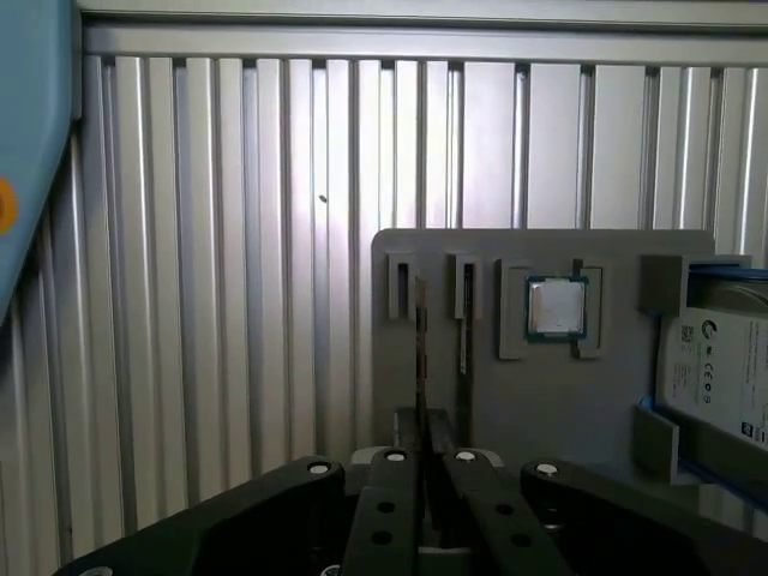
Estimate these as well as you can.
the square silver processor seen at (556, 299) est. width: 3.2cm
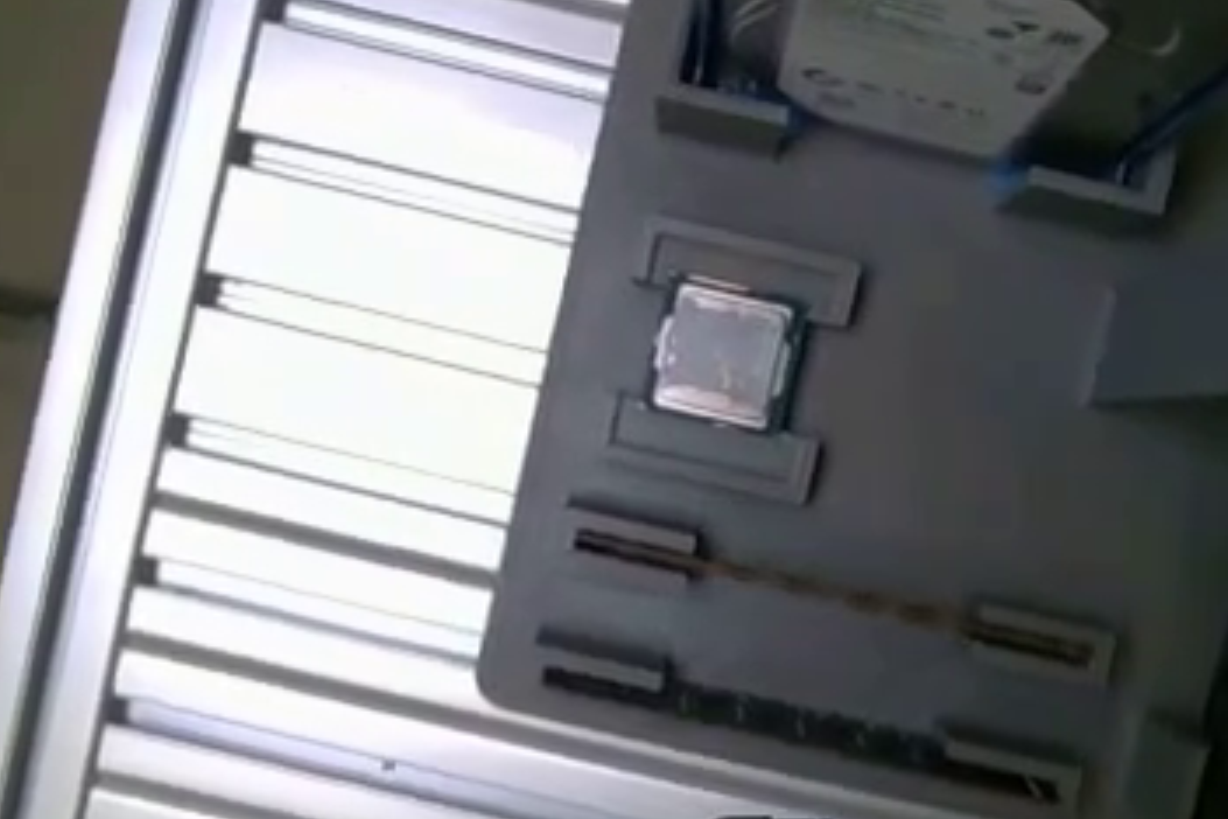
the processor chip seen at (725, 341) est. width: 3.5cm
